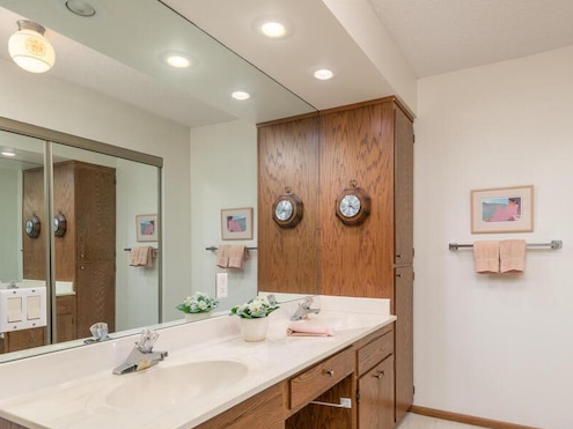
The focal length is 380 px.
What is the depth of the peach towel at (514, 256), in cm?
250.2
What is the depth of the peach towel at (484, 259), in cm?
257.2
